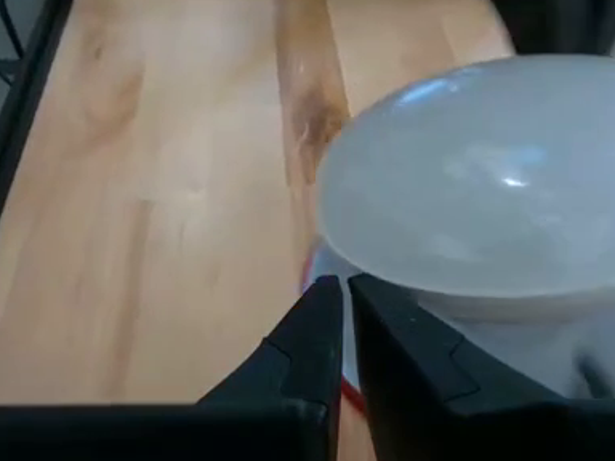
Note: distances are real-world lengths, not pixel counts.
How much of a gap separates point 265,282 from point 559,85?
17.6cm

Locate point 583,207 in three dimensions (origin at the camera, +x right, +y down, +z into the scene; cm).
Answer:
(5.9, -0.5, 11.0)

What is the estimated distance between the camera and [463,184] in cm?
12.0

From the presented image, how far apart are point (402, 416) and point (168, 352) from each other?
0.186 m

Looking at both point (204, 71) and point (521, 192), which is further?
point (204, 71)

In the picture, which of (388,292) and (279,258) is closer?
(388,292)

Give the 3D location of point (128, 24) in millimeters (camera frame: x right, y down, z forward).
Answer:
(-134, -154, 388)

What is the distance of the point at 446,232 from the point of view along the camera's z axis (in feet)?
0.381

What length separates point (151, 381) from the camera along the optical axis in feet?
0.771

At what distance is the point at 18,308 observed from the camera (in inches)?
9.80

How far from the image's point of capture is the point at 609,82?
0.126 meters

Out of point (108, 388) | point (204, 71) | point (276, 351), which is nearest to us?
point (276, 351)

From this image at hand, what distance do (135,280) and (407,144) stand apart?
17.8 centimetres

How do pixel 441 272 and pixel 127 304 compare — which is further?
pixel 127 304

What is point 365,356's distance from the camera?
0.313 feet

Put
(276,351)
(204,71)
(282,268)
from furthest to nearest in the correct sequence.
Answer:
(204,71), (282,268), (276,351)

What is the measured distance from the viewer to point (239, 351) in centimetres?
24.7

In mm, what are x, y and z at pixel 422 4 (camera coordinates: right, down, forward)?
(100, -197, 445)

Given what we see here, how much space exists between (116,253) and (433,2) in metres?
0.344

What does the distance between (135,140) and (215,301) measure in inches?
4.85

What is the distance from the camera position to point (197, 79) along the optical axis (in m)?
0.358

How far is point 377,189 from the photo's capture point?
0.129 meters
